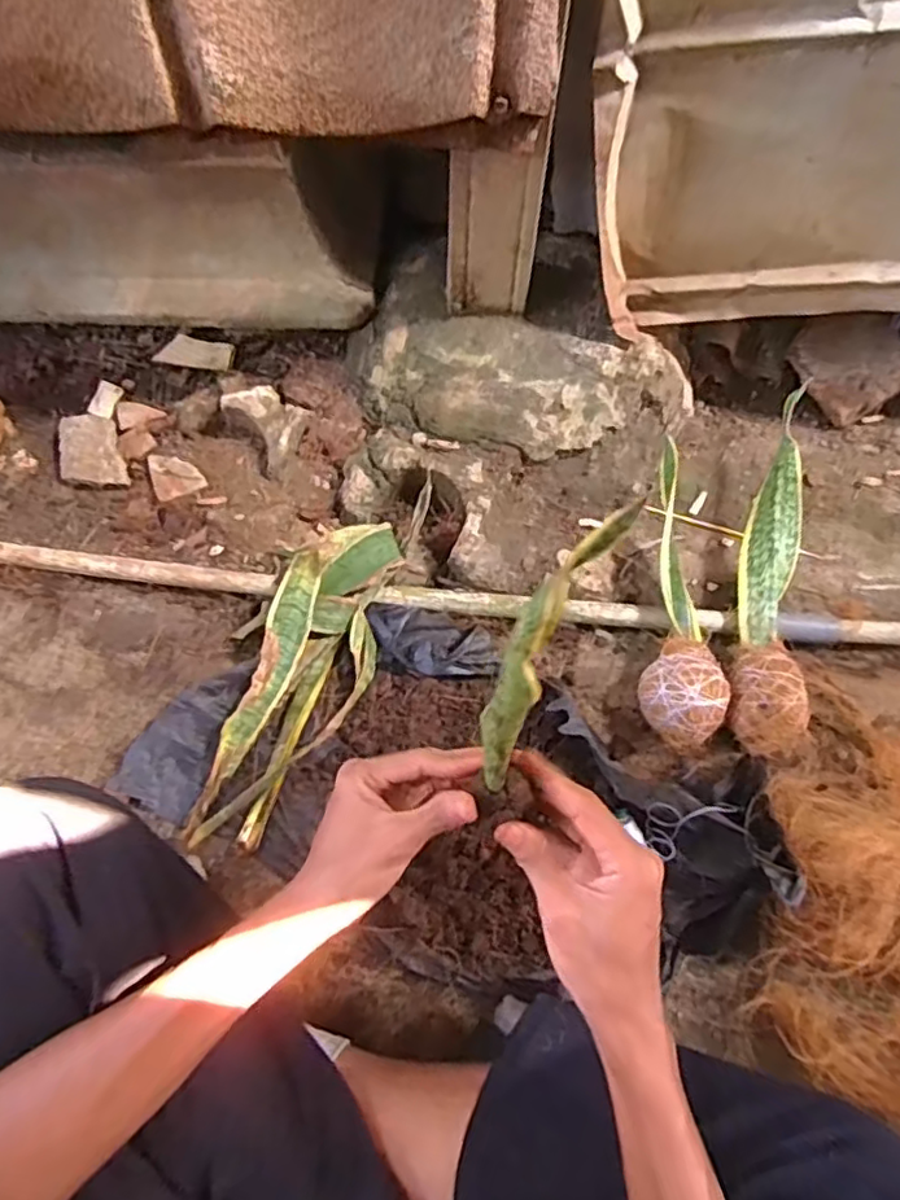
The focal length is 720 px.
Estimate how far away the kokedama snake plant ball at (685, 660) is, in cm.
68.9
